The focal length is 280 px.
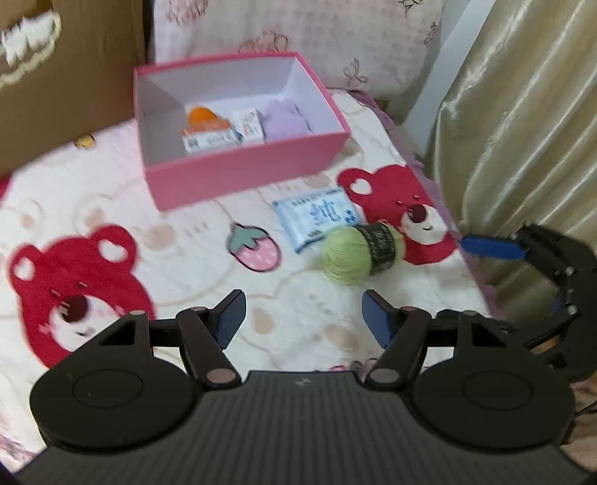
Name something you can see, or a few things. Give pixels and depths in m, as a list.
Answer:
- small white carton (249, 125): 0.430 m
- beige curtain (522, 131): 0.538 m
- green yarn ball (355, 256): 0.351 m
- open pink box (239, 175): 0.367 m
- blue tissue pack (317, 216): 0.414 m
- orange-topped packet (207, 131): 0.396 m

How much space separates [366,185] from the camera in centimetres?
48.0

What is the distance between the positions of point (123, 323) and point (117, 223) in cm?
32.5

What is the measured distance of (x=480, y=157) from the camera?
698mm

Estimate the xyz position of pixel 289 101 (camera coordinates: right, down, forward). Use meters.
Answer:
(-0.021, -0.237, 0.474)

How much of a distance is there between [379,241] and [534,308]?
666mm

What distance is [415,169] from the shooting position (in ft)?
1.755

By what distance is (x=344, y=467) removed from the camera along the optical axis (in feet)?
0.115

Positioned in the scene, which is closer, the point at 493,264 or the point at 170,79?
the point at 170,79

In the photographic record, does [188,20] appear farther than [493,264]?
No

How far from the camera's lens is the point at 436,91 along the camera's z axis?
0.828 m

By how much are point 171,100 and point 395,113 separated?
2.840 ft

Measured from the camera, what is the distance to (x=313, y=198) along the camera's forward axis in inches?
16.81

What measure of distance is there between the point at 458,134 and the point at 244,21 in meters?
0.630

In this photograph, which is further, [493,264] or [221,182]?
[493,264]

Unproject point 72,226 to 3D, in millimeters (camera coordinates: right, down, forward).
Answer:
(-336, -7, 307)

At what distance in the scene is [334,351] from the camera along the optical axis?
35.3cm

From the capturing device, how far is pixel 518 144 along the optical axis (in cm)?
56.3
